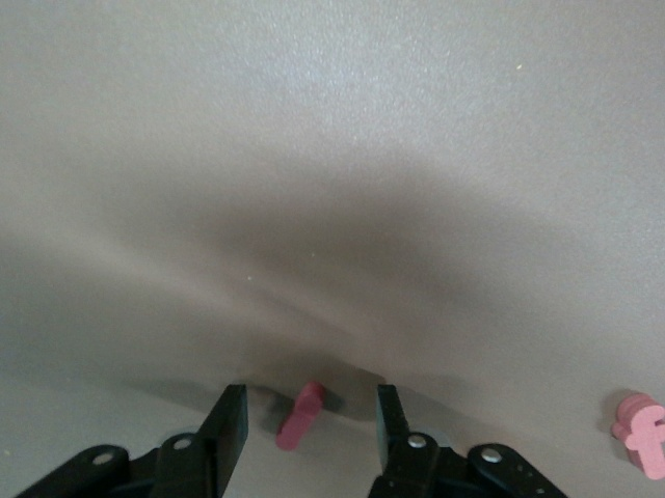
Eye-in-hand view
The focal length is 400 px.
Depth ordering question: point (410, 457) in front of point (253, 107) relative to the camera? Yes
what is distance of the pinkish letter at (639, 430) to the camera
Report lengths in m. Roughly 0.148 m
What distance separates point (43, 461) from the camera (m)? Roughly 0.167 m
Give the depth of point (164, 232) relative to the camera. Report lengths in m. Roughly 0.141 m
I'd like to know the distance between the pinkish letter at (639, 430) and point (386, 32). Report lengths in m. Roughly 0.167 m
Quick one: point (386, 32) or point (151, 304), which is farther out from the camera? Point (151, 304)
